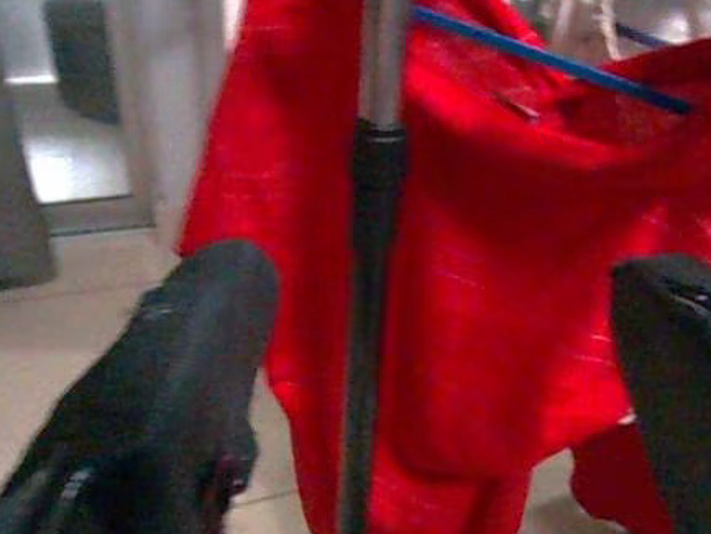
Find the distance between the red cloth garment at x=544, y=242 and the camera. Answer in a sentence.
Measured from the camera, the red cloth garment at x=544, y=242 is 38.4 centimetres away.
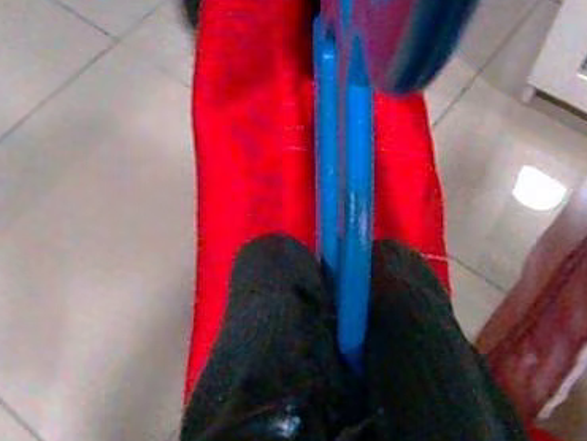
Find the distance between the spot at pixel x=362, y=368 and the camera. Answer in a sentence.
Measured from the camera, the spot at pixel x=362, y=368 is 6.8 centimetres away.
